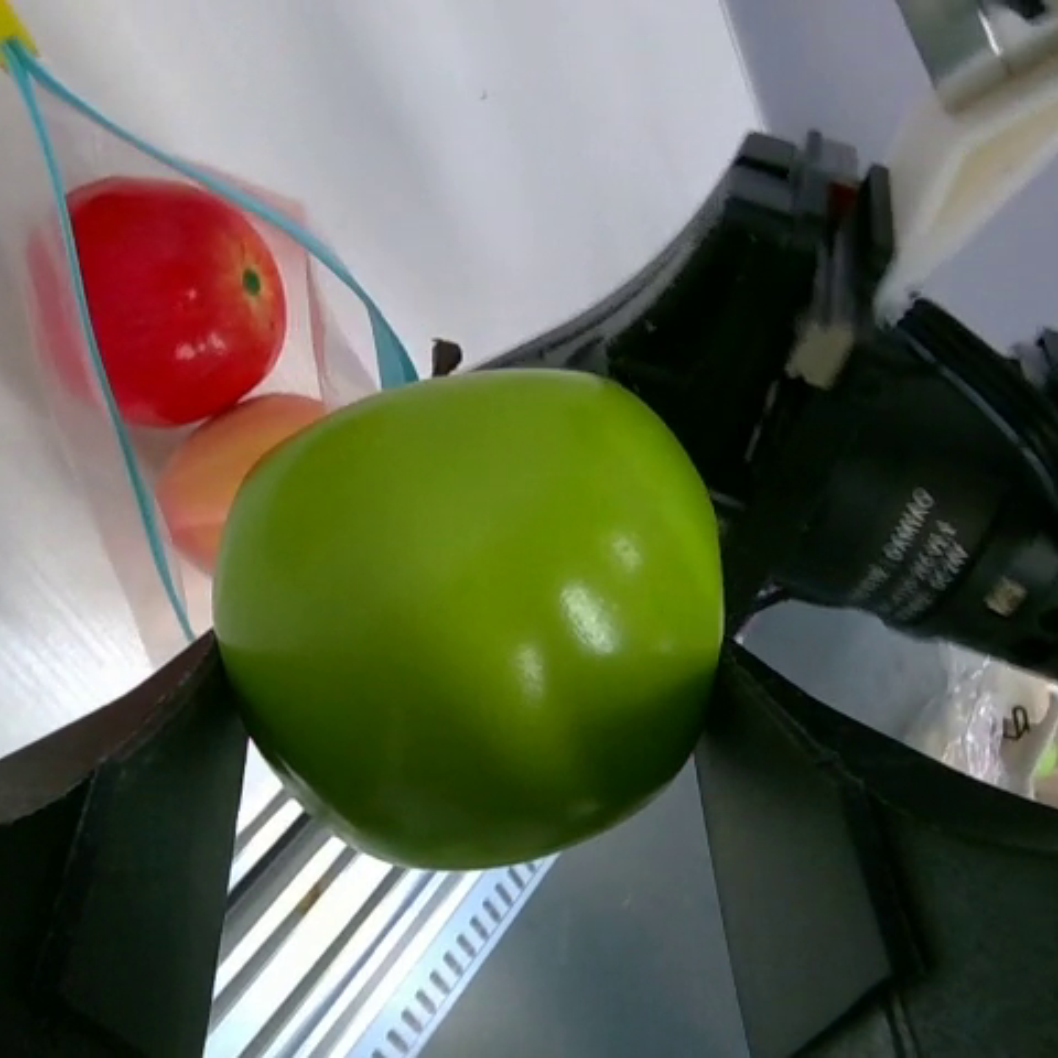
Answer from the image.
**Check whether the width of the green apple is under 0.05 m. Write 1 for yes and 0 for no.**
0

